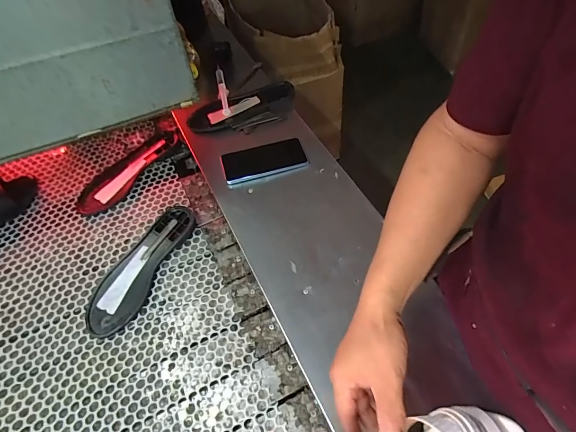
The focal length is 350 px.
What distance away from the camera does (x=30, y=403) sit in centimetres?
48.4

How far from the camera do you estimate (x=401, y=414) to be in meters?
0.284

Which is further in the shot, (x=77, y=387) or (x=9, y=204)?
(x=9, y=204)

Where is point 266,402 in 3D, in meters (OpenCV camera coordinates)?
(-0.029, 0.250, 0.459)

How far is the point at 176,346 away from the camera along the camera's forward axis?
517 millimetres

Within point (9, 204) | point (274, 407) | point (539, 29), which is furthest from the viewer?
point (9, 204)

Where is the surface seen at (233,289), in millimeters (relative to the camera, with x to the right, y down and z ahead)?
(-87, 119, 562)

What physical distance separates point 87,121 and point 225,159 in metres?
0.239

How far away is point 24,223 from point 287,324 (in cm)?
54.2

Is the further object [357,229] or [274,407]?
[357,229]

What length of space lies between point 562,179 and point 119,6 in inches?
20.87

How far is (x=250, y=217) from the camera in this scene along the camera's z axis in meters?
0.620

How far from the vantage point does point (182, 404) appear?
1.538 feet

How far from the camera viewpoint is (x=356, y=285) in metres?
0.524

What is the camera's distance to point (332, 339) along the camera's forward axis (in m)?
0.475

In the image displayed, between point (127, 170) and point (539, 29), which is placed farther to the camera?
point (127, 170)

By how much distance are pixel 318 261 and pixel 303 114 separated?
1036 mm

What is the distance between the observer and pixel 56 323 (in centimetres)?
55.2

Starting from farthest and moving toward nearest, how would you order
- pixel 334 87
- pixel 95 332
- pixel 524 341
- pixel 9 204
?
1. pixel 334 87
2. pixel 9 204
3. pixel 95 332
4. pixel 524 341

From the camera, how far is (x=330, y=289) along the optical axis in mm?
526

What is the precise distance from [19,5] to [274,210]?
0.420m

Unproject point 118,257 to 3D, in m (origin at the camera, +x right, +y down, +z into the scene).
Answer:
(-0.292, 0.072, 0.617)

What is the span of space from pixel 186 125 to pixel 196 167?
3.55 inches
